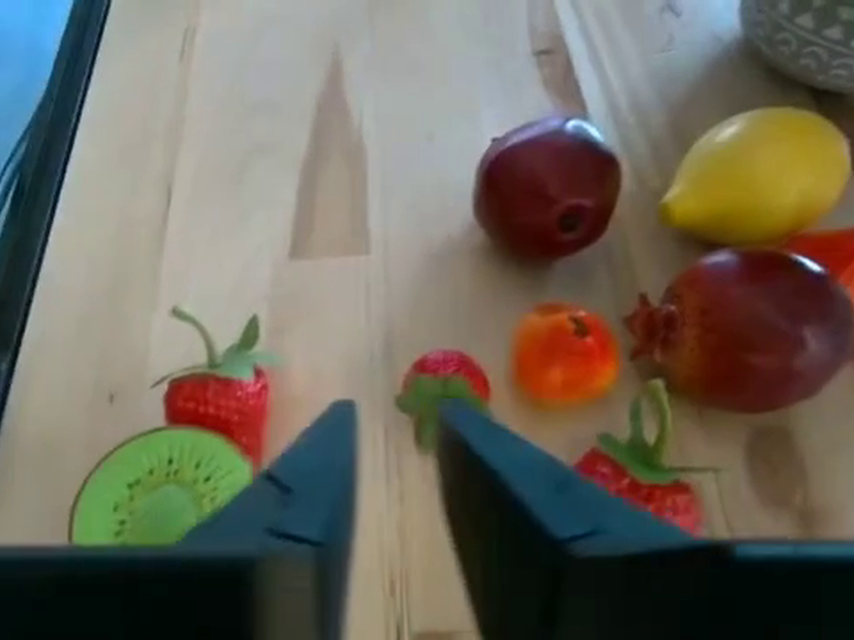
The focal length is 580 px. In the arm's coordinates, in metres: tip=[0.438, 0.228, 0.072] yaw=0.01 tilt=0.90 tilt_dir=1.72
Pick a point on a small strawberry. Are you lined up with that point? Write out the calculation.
Small strawberry: at (445, 384)
Where the gripper would land if it went straight down: (425, 502)
Gap right in the image ~ 0.009 m
Gap up in the image ~ 0.029 m
Image right, in the arm's axes = (cos(yaw), sin(yaw)) = (cos(0.01), sin(0.01)) = (1.000, 0.010)
Image up, in the arm's axes = (-sin(yaw), cos(yaw)) = (-0.010, 1.000)
Move = gap right * image right + gap up * image up = 0.009 * (1.000, 0.010) + 0.029 * (-0.010, 1.000) = (0.009, 0.029) m
Goal = tip + move = (0.438, 0.228) + (0.009, 0.029) = (0.447, 0.257) m
Distance to move = sqrt(0.009**2 + 0.029**2) = 0.030 m
Lined up (within 0.02 m)? 0.030 >= 0.02, so no
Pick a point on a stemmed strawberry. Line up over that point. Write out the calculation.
Stemmed strawberry: at (216, 395)
Where the gripper would land if it went straight down: (425, 502)
Gap right in the image ~ -0.056 m
Gap up in the image ~ 0.026 m
Image right, in the arm's axes = (cos(yaw), sin(yaw)) = (cos(0.01), sin(0.01)) = (1.000, 0.010)
Image up, in the arm's axes = (-sin(yaw), cos(yaw)) = (-0.010, 1.000)
Move = gap right * image right + gap up * image up = -0.056 * (1.000, 0.010) + 0.026 * (-0.010, 1.000) = (-0.056, 0.025) m
Goal = tip + move = (0.438, 0.228) + (-0.056, 0.025) = (0.382, 0.253) m
Distance to move = sqrt((-0.056)**2 + 0.025**2) = 0.061 m
Lined up to begin with (within 0.02 m)? 0.061 >= 0.02, so no
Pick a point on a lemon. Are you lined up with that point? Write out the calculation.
Lemon: at (753, 173)
Where the gripper would land if it went straight down: (425, 502)
Gap right in the image ~ 0.106 m
Gap up in the image ~ 0.085 m
Image right, in the arm's axes = (cos(yaw), sin(yaw)) = (cos(0.01), sin(0.01)) = (1.000, 0.010)
Image up, in the arm's axes = (-sin(yaw), cos(yaw)) = (-0.010, 1.000)
Move = gap right * image right + gap up * image up = 0.106 * (1.000, 0.010) + 0.085 * (-0.010, 1.000) = (0.105, 0.086) m
Goal = tip + move = (0.438, 0.228) + (0.105, 0.086) = (0.543, 0.314) m
Distance to move = sqrt(0.105**2 + 0.086**2) = 0.136 m
Lined up (within 0.02 m)? 0.136 >= 0.02, so no
